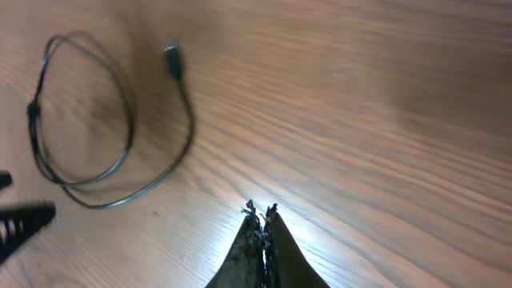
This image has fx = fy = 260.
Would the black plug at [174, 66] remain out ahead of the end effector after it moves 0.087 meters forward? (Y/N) Y
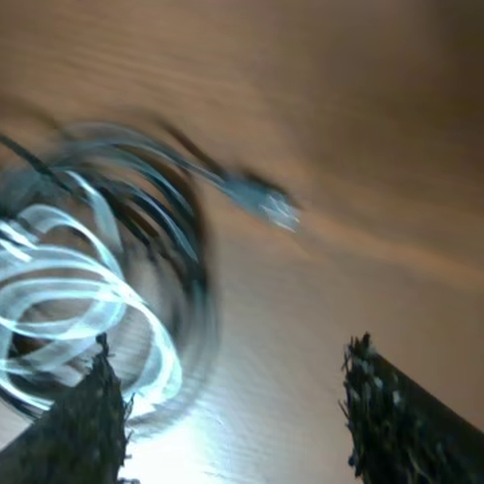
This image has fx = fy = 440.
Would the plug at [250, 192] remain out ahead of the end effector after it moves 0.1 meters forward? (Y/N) Y
